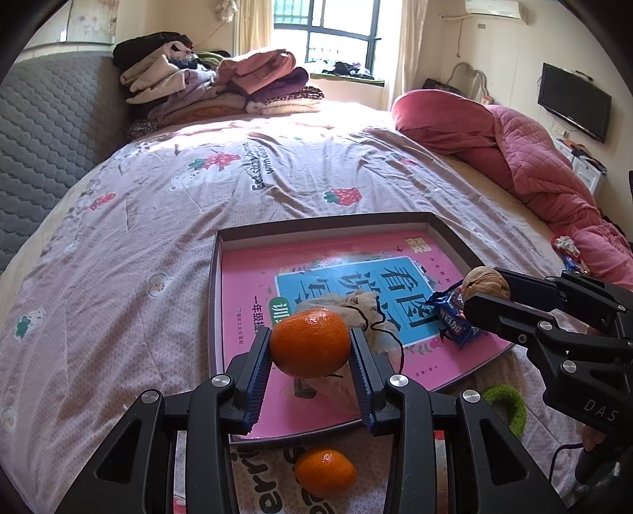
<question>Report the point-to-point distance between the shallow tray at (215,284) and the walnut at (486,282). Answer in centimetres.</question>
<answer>22.2</answer>
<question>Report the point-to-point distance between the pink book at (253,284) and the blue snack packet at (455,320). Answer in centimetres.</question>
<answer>20.6</answer>
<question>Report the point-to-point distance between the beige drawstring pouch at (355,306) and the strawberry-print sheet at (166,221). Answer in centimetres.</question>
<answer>30.4</answer>
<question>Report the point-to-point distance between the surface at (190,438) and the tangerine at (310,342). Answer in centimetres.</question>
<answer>6.2</answer>
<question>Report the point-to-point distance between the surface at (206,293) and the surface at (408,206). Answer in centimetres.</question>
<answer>34.8</answer>
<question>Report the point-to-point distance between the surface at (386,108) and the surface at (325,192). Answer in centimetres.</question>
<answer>281.2</answer>
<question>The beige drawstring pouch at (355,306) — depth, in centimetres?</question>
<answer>17.7</answer>
